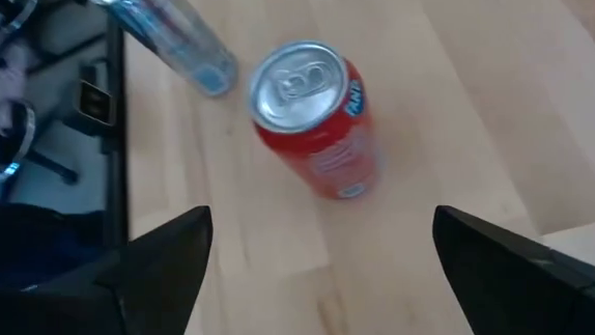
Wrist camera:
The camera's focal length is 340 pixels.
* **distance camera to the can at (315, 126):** 0.165 metres.
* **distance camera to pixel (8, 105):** 1.622 metres.
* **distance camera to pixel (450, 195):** 0.248 metres.
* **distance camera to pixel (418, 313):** 0.231 metres.
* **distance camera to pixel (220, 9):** 0.388 metres.
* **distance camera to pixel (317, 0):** 0.347 metres.
